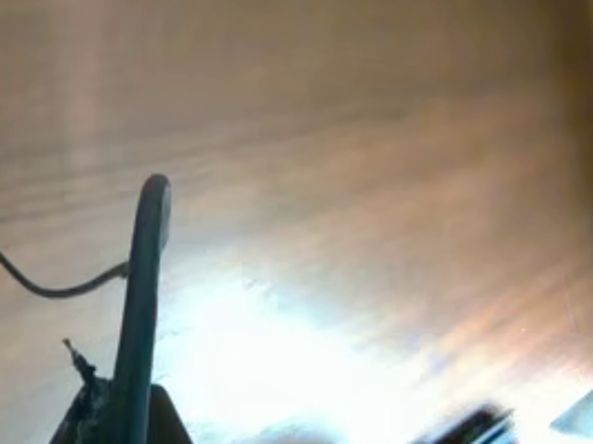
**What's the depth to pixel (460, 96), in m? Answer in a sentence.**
From the viewpoint of this photo, pixel (460, 96) is 0.789 m away.

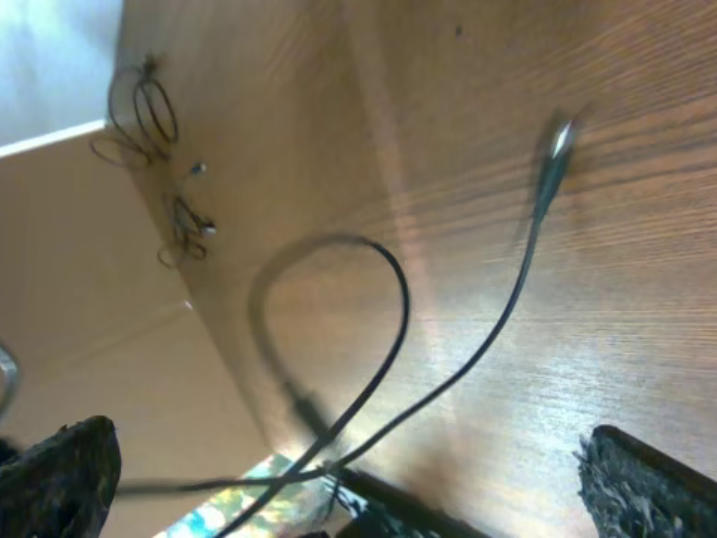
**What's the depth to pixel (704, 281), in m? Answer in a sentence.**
From the viewpoint of this photo, pixel (704, 281) is 0.223 m away.

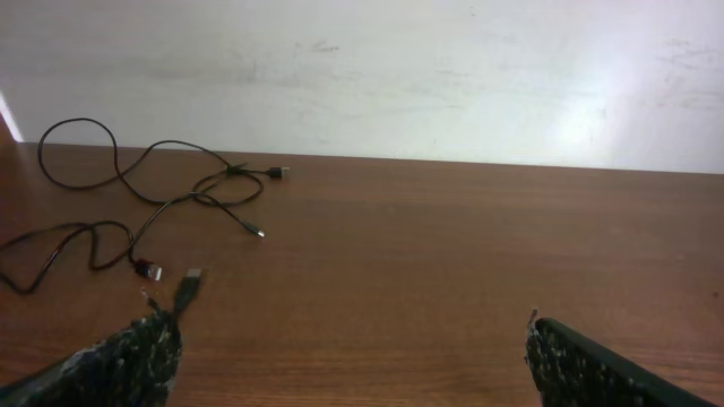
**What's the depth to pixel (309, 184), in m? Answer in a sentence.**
From the viewpoint of this photo, pixel (309, 184) is 0.531 m away.

